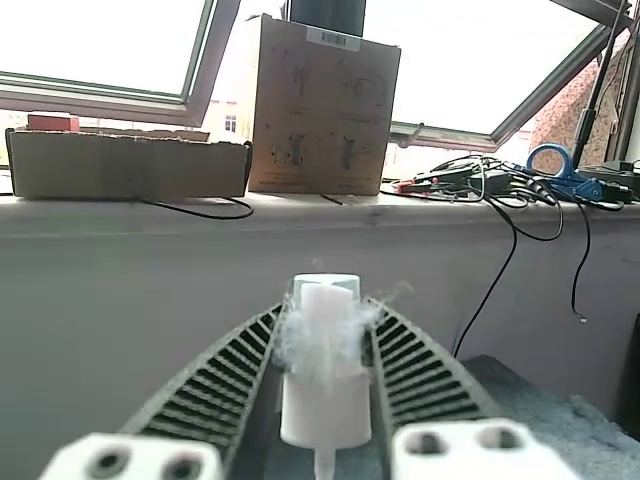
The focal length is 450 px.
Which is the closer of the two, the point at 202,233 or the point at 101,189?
the point at 101,189

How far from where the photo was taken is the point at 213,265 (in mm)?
466

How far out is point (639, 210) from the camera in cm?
105.6

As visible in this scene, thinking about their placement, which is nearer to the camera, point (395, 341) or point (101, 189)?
point (395, 341)

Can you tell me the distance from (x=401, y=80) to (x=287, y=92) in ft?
2.78

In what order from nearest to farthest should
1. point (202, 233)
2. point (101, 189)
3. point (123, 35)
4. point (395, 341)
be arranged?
point (395, 341) → point (101, 189) → point (202, 233) → point (123, 35)

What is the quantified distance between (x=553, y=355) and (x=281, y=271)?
0.74 metres

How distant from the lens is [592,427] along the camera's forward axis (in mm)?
641

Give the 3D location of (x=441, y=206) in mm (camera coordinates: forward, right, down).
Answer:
(654, 175, -48)

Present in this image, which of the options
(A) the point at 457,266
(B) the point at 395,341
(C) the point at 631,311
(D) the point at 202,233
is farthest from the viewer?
(C) the point at 631,311

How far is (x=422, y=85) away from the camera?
1337 millimetres

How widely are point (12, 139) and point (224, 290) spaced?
0.759 feet

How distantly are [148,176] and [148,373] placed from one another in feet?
0.66

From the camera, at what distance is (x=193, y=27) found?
2.854 feet

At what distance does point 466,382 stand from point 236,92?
21.50 inches

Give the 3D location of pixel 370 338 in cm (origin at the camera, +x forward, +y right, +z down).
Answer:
(11.9, 1.3, 2.6)

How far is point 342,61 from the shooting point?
21.40 inches

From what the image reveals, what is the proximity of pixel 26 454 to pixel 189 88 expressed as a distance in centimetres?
75.3

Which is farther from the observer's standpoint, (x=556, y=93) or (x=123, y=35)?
(x=556, y=93)

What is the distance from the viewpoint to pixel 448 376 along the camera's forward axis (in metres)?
0.10

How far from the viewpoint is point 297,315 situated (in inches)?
4.89

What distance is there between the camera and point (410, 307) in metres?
0.66

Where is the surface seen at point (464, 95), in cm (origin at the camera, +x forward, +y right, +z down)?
(146.7, 46.6, -46.8)
